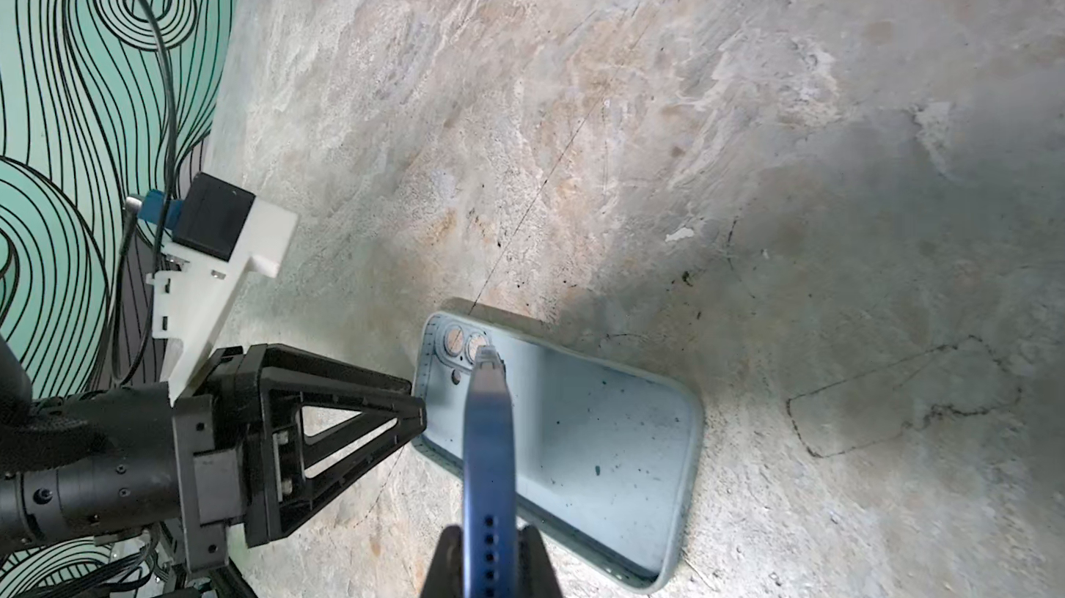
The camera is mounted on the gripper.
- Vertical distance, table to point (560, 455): 0.0 centimetres.
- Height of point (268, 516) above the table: 9.0 centimetres.
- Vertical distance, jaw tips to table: 11.9 centimetres.
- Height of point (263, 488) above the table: 9.4 centimetres.
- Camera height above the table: 19.5 centimetres.
